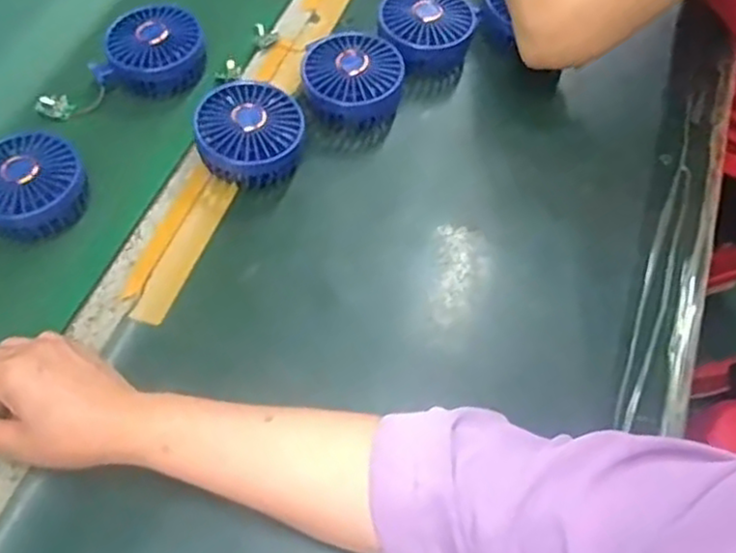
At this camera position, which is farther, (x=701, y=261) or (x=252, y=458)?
(x=701, y=261)

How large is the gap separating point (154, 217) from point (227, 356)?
135 mm

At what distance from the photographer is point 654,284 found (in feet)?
1.786

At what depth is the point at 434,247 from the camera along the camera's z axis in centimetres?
58.8

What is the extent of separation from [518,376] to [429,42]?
0.304 m

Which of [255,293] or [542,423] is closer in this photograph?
[542,423]

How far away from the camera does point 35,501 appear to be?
44.3cm

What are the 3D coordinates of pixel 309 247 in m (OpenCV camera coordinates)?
(-0.047, -0.024, 0.574)

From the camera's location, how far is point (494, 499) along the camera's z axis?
0.365 metres

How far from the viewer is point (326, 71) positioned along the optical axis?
607 millimetres

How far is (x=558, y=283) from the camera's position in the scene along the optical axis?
0.562m

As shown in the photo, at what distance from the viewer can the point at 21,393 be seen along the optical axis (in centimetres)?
42.5

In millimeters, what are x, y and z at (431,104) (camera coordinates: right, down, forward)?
(58, -157, 654)

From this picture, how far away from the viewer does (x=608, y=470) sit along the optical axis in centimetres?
32.4

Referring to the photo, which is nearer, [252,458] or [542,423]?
[252,458]

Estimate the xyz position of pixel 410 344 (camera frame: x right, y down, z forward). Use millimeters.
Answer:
(33, 53, 556)

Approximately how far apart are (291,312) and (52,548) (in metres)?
0.227

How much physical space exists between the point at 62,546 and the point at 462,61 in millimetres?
519

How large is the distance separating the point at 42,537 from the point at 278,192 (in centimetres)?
29.9

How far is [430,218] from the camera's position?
0.601 meters

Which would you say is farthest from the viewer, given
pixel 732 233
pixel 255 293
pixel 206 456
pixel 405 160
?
pixel 732 233

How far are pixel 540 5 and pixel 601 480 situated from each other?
42.5 cm

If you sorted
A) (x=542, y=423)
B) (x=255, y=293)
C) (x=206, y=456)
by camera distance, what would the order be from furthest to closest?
(x=255, y=293) > (x=542, y=423) > (x=206, y=456)
